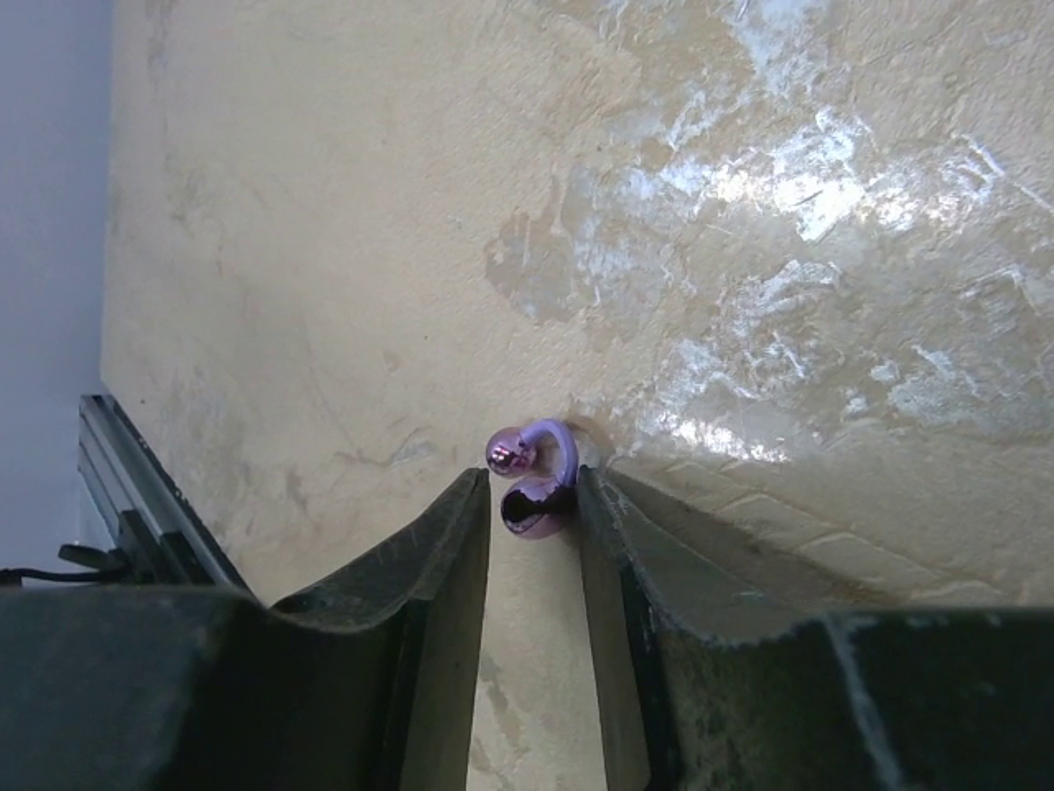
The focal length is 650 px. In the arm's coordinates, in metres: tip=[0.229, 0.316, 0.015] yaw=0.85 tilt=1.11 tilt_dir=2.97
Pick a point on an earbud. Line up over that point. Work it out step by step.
Earbud: at (536, 506)
Spot straight below the gripper: (543, 482)
Error right in the image ≈ -0.002 m
Error up in the image ≈ -0.006 m
Image right, in the arm's axes = (cos(yaw), sin(yaw)) = (cos(0.85), sin(0.85)) = (0.660, 0.751)
Image up, in the arm's axes = (-sin(yaw), cos(yaw)) = (-0.751, 0.660)
Move = error right × image right + error up × image up = -0.002 × (0.660, 0.751) + (-0.006) × (-0.751, 0.660) = (0.003, -0.005) m
Goal = tip + move = (0.229, 0.316) + (0.003, -0.005) = (0.232, 0.311) m
Length of the move = √(0.003² + (-0.005)²) = 0.006 m
Lined up to begin with (within 0.02 m)? 0.006 < 0.02, so yes
